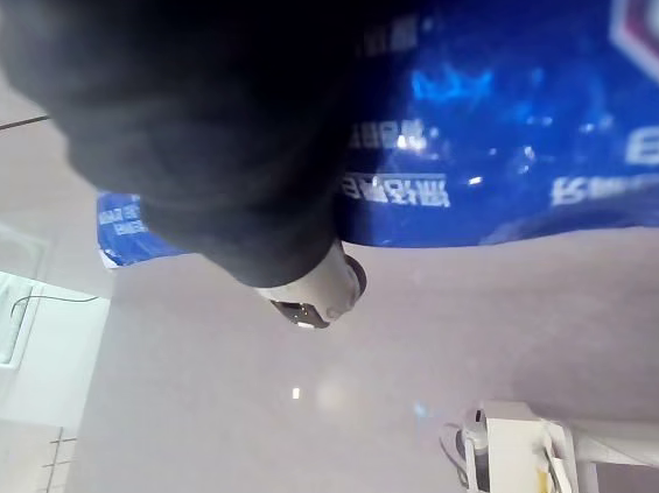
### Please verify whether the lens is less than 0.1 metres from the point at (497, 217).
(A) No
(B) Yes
B

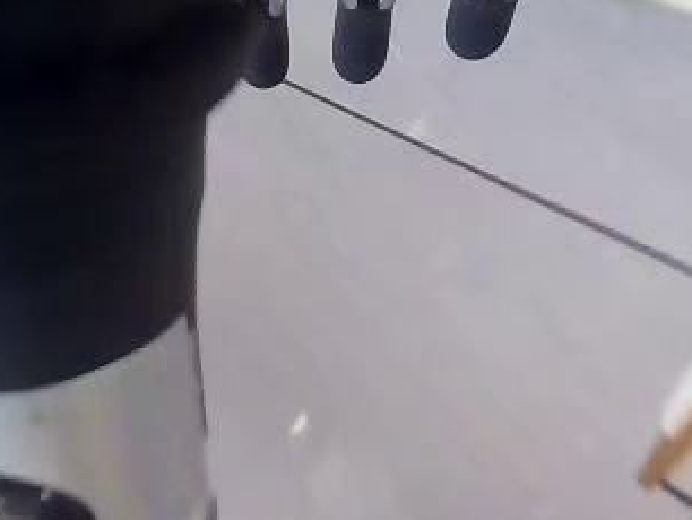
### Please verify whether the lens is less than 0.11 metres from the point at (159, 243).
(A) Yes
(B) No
A

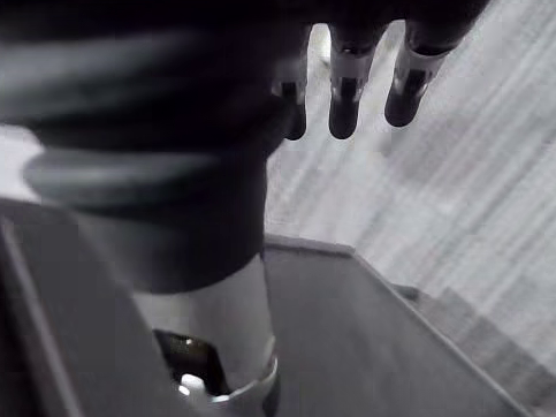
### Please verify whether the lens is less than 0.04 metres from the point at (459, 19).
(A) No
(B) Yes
A

